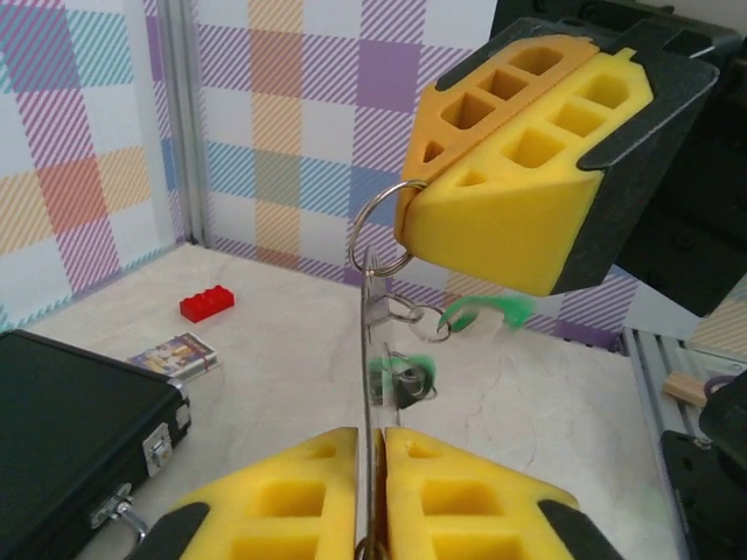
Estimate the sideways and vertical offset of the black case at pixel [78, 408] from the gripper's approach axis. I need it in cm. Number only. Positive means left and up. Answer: 23.0, -17.8
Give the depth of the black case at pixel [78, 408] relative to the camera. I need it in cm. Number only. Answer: 36.3
